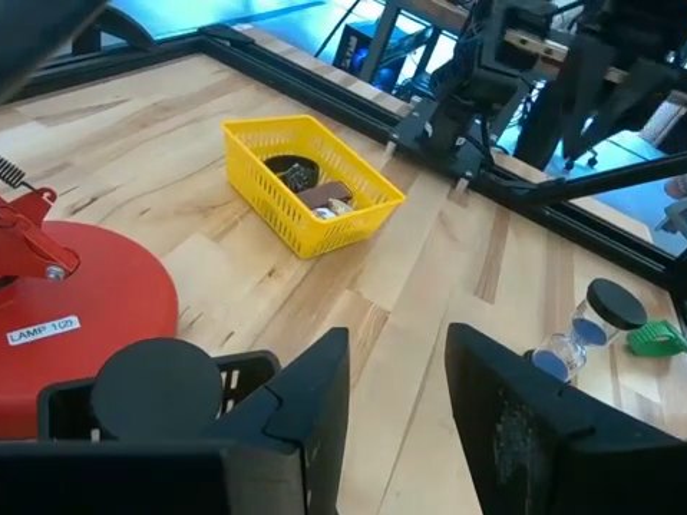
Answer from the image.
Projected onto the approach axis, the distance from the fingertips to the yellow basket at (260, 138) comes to 378 millimeters.
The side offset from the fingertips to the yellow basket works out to 111 millimeters to the left.
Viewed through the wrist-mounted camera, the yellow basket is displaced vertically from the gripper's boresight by 14 millimeters up.
